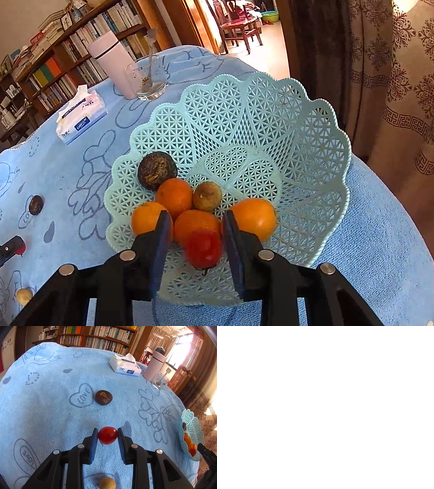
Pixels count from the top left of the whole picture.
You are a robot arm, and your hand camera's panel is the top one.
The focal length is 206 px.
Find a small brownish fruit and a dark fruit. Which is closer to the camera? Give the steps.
Small brownish fruit: at (206, 196), depth ~ 17.3 cm
Dark fruit: at (157, 170), depth ~ 19.7 cm
Depths: 17.3 < 19.7
Closer: small brownish fruit
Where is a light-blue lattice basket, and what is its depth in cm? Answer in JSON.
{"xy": [307, 153], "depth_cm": 15.4}
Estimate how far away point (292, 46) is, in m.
0.539
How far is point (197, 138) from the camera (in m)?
0.236
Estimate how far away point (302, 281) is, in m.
0.064
